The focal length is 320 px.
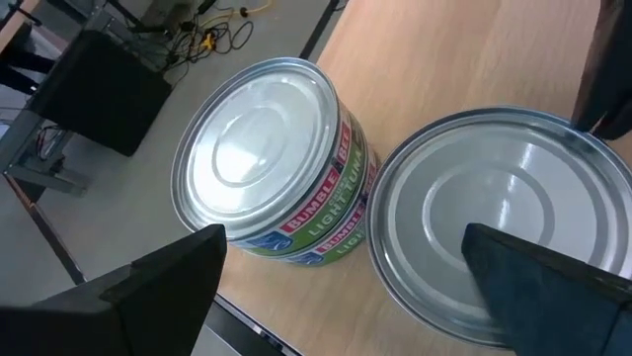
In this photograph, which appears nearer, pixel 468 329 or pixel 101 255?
pixel 468 329

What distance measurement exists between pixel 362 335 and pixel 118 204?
2239mm

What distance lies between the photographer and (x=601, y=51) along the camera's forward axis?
94 mm

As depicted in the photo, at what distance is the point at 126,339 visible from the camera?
0.06 meters

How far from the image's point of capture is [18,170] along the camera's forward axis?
2.03 meters

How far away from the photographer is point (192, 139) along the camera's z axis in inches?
6.15

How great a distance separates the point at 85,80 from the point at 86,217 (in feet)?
2.88

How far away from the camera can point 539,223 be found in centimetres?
10.3

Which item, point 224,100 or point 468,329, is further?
point 224,100

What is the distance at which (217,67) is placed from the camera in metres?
2.07

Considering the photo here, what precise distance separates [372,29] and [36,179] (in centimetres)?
271.5

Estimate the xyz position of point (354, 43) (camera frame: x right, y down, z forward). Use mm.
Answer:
(24, -94, 218)

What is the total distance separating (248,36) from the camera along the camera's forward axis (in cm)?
205.8

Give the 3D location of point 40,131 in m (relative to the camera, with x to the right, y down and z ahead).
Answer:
(-1.919, -0.345, 2.182)

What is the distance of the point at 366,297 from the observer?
15.2 centimetres

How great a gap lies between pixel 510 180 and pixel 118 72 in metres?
2.40

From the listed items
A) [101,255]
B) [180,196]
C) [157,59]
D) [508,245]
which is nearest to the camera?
[508,245]

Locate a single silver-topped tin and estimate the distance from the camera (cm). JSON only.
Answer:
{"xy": [494, 218], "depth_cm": 11.0}
